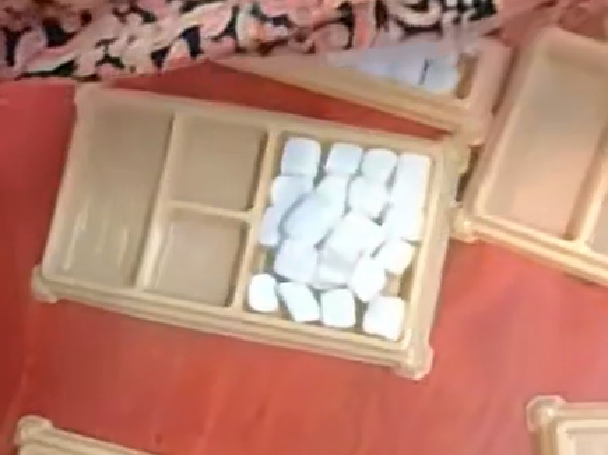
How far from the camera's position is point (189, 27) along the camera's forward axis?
0.25 metres

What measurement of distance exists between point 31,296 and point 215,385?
73 millimetres

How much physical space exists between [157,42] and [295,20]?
38mm

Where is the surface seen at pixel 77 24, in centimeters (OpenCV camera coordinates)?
(-5.8, -5.2, 26.0)

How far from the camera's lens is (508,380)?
0.34 m

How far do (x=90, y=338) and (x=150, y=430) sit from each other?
39 millimetres

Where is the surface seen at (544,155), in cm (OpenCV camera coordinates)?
(8.3, -2.5, 35.9)

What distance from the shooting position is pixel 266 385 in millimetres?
342

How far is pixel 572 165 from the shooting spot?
0.36 meters

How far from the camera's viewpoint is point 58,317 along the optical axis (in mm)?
354

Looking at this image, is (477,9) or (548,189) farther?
(548,189)

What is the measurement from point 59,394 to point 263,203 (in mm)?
97

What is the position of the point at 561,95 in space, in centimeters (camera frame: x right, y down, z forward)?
(8.7, -4.5, 35.2)

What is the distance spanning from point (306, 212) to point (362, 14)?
0.10 meters

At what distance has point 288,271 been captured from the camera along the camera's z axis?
33.4cm

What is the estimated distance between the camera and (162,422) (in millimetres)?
344

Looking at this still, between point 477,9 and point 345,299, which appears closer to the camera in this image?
point 477,9

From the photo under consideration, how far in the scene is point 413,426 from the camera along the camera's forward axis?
336 mm

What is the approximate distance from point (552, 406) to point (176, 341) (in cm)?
12.5

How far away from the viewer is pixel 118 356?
0.35 meters
